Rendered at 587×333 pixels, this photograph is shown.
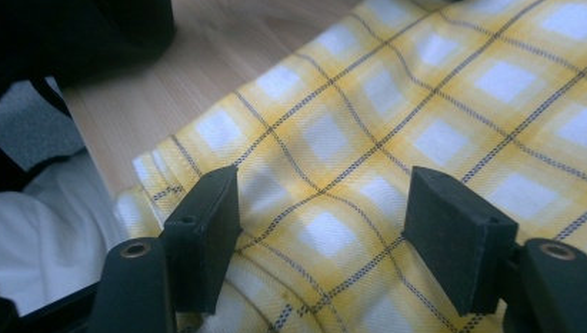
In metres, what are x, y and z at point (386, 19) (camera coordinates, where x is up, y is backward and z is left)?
(0.081, -0.170, -0.051)

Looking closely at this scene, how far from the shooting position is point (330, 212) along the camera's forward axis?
12.7 centimetres

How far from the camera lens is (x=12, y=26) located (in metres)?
0.158

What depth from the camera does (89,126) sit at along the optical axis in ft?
0.581

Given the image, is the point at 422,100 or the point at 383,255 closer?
the point at 383,255

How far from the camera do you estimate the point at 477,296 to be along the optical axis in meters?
0.067

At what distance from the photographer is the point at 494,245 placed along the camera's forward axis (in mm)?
64

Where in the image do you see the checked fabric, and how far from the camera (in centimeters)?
[394,105], 15.6 centimeters

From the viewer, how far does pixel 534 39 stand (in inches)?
5.79

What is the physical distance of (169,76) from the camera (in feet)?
0.607

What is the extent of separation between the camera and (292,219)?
12.8cm

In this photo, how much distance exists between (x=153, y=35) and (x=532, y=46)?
0.203m

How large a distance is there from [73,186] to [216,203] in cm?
21.5

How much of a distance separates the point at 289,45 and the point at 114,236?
158 mm

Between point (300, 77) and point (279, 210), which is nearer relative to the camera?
point (279, 210)

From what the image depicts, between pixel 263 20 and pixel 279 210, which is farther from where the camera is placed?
pixel 263 20

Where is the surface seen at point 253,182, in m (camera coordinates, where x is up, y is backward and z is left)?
(-0.007, -0.133, 0.017)

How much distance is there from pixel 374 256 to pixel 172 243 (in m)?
0.075
